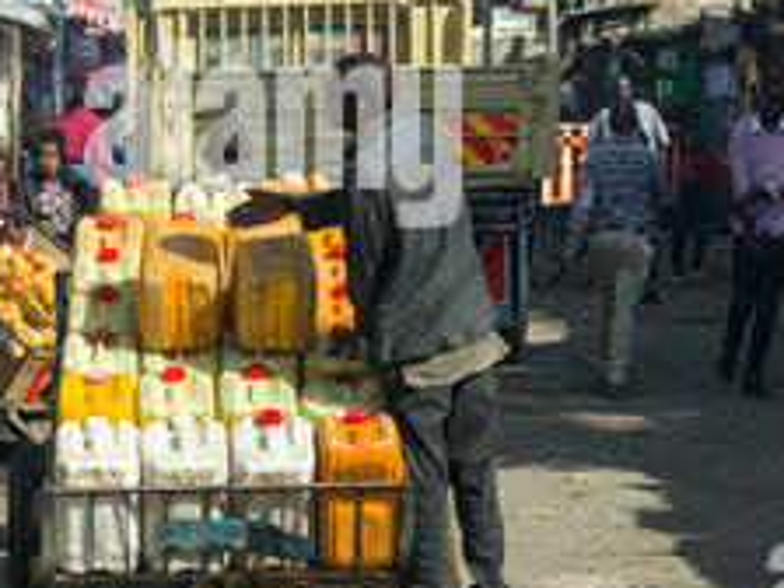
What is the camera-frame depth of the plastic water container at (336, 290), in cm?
872.7
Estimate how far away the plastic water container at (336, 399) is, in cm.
832.0
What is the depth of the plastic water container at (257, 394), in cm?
817.2
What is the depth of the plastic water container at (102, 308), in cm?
850.8
